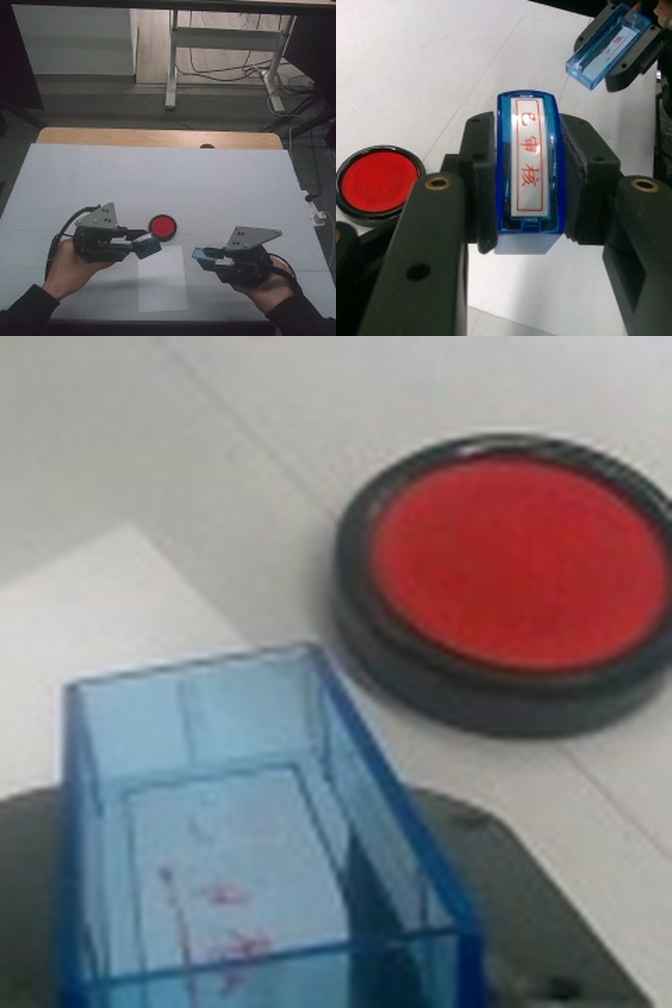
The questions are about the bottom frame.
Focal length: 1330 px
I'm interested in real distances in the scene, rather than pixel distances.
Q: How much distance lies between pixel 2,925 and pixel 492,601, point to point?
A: 0.184 meters
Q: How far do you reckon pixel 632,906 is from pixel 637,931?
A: 0.005 meters
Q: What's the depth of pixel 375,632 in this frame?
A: 0.251 meters
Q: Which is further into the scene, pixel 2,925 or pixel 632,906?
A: pixel 632,906
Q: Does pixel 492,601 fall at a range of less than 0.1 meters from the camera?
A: nope
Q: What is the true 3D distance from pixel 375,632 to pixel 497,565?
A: 0.029 meters
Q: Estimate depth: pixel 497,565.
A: 0.264 meters
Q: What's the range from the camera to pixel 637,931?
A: 0.229 meters
